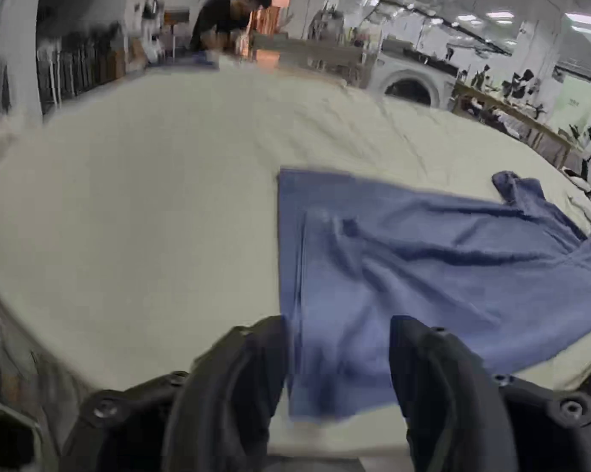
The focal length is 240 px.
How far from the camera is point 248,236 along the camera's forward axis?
0.814ft

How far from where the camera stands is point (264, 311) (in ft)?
0.650

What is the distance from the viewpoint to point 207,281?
0.692ft

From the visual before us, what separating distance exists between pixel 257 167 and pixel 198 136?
0.454 ft

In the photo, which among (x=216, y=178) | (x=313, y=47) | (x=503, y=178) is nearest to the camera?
(x=216, y=178)

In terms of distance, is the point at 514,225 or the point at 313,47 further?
the point at 313,47

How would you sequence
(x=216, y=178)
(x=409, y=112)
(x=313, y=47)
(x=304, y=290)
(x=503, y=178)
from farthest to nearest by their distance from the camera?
(x=313, y=47) > (x=409, y=112) > (x=503, y=178) > (x=216, y=178) > (x=304, y=290)

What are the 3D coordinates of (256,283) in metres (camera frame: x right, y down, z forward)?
(-0.035, 0.043, 0.215)

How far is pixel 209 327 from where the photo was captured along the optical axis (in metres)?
0.185

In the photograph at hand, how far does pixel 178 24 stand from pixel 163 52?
77.73 inches

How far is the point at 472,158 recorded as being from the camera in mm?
489

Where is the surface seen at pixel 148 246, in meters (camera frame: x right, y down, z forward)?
(-0.153, 0.014, 0.226)

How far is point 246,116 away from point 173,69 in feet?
2.125

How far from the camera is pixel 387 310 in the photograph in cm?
20.8

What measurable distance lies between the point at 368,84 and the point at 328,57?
13.38 inches

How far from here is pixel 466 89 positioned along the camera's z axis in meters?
1.190

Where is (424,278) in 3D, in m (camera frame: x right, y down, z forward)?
(0.134, 0.048, 0.230)

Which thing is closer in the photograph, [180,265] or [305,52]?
[180,265]

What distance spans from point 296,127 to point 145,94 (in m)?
0.452

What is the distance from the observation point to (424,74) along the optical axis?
1.185 meters

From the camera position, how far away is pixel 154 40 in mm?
2355

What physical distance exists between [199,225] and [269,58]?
174.3 centimetres

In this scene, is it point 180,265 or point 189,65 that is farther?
point 189,65
